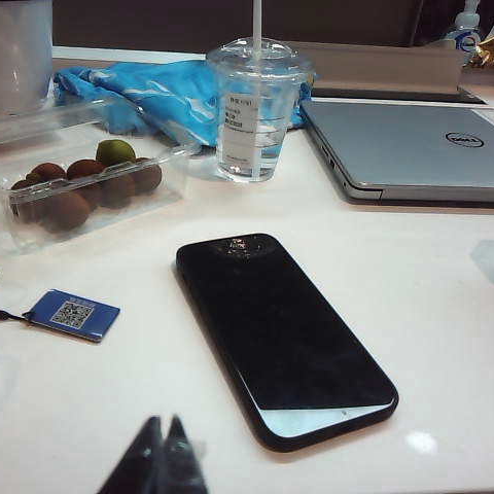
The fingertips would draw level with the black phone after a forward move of 6.1 in.
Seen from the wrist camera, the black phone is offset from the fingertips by 2.0 in right.
